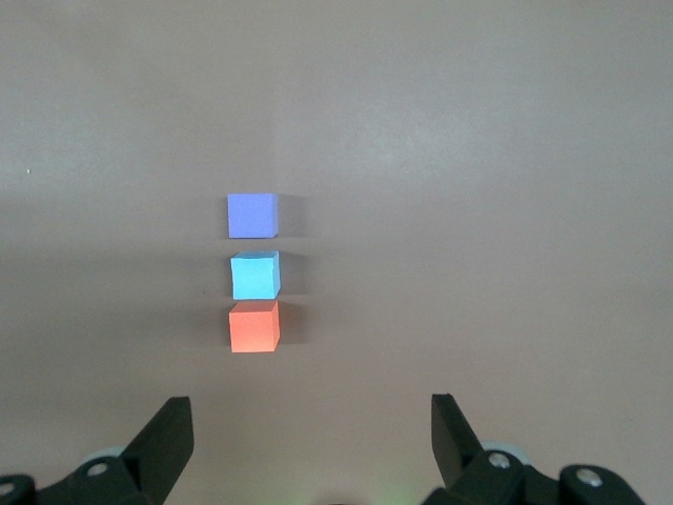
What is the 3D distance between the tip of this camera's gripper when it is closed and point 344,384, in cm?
52.1

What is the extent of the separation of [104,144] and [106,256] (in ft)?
0.552

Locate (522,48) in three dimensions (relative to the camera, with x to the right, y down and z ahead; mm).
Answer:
(260, -292, 573)

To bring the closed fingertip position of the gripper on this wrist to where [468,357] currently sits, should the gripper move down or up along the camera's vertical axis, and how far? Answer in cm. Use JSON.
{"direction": "down", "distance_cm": 10.6}

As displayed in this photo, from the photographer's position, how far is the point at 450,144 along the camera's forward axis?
0.597 meters

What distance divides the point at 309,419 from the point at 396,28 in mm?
614

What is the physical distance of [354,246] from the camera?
0.624 metres

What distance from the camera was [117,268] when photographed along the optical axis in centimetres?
63.1

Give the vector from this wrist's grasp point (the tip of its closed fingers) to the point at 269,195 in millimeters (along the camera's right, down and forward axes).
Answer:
(-84, -140, 390)

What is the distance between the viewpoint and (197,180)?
0.607 metres

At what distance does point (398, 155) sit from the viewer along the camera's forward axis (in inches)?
23.60

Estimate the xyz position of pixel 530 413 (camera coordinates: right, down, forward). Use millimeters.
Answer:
(316, 264, 668)

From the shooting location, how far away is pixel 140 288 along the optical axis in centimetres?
63.6

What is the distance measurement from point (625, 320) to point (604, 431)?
195 mm

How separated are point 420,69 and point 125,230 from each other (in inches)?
19.67

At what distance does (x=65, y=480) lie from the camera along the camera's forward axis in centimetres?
10.6

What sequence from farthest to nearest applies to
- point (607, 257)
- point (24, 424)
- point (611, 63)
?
point (24, 424) → point (607, 257) → point (611, 63)

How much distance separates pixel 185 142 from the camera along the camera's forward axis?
0.598m

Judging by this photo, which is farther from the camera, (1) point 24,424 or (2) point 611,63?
(1) point 24,424

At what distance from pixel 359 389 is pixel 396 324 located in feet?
0.414

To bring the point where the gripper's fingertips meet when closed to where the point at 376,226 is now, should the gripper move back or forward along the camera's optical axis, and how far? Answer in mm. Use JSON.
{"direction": "forward", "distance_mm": 454}

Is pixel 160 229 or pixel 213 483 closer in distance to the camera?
pixel 160 229

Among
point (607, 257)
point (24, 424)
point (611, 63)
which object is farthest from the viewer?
point (24, 424)

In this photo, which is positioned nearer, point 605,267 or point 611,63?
point 611,63

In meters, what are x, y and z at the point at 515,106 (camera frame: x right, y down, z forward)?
(0.256, -0.214, 0.587)

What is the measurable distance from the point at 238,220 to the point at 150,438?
1.500 ft

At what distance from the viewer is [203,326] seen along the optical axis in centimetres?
64.7
